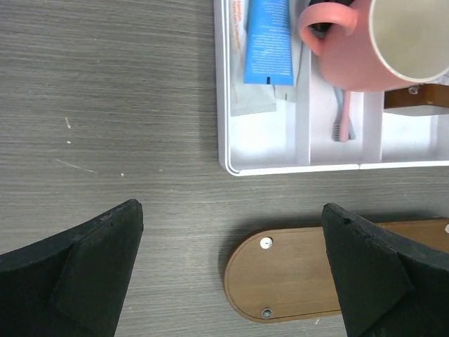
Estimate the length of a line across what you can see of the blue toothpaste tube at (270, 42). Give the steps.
Actual size ≈ 3.8 cm
Edges: (247, 42), (290, 42)
Size in pixels = 290 − 247 = 43 px
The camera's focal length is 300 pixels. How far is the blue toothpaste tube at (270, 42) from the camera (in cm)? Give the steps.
Depth = focal length × actual size ÷ size in pixels = 300 × 3.8 ÷ 43 = 26.5 cm
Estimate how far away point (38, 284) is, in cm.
7.1
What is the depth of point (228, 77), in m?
0.261
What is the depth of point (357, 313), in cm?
10.5
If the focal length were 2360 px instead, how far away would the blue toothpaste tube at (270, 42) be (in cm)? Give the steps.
Depth = focal length × actual size ÷ size in pixels = 2360 × 3.8 ÷ 43 = 208.6 cm
